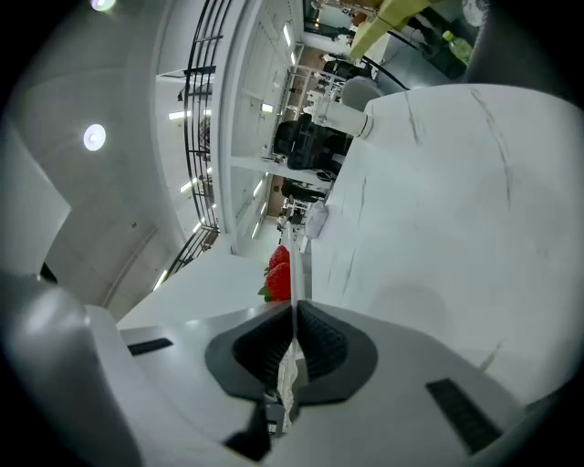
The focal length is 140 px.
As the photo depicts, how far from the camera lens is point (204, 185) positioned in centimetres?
362.1

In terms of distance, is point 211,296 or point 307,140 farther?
point 211,296

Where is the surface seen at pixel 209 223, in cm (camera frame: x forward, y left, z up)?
(465.9, 319.1, 40.2)

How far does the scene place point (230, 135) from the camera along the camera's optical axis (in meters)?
2.390

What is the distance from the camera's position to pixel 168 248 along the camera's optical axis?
16.417ft

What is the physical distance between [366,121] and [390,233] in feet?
1.210

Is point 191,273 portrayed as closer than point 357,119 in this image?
No

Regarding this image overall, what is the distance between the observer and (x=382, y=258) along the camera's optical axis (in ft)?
0.734

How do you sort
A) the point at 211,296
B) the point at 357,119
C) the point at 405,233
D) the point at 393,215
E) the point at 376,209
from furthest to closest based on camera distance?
the point at 211,296 → the point at 357,119 → the point at 376,209 → the point at 393,215 → the point at 405,233

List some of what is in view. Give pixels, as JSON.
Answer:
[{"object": "strawberries", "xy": [278, 275]}, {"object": "plate", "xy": [294, 264]}]

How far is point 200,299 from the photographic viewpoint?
1.504 metres

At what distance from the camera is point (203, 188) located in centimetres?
367.1

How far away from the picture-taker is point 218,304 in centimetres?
152.7

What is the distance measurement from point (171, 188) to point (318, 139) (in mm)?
6266

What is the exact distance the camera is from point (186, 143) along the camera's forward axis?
2566mm

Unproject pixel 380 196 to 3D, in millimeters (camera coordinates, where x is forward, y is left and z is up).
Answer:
(269, -188, 84)

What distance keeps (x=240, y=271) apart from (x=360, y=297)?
2050mm

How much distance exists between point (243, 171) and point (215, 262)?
9.798ft
